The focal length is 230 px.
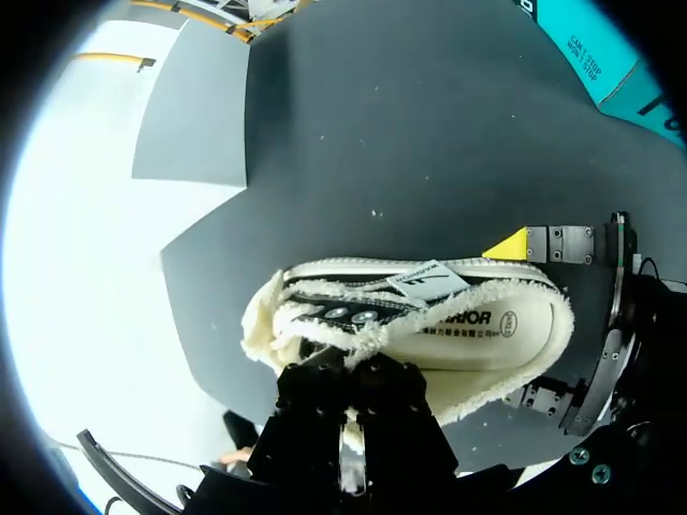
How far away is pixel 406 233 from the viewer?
0.17 meters

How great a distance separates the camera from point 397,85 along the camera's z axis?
0.15 m

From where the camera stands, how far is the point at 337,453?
0.05 metres

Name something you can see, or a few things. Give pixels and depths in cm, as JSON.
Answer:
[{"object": "insole", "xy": [483, 327], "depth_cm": 12.7}]

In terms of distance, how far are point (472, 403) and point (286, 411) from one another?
4.15 inches

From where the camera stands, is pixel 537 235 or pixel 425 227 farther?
pixel 425 227

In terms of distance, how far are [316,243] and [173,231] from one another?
0.29 meters

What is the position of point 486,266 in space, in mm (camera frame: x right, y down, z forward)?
(85, 2, 122)

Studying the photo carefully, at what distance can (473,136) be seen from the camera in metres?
0.13

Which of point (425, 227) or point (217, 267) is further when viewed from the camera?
point (217, 267)

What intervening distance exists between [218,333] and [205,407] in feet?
4.52

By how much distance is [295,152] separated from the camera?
0.20m

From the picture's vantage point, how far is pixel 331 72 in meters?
0.17

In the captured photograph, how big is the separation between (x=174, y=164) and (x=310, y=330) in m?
0.20

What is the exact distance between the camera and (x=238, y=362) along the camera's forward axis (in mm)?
294

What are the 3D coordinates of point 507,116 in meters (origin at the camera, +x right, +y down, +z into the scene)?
(0.122, -0.114, 0.116)

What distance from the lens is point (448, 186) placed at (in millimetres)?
149

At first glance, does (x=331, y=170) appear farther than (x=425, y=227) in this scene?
Yes
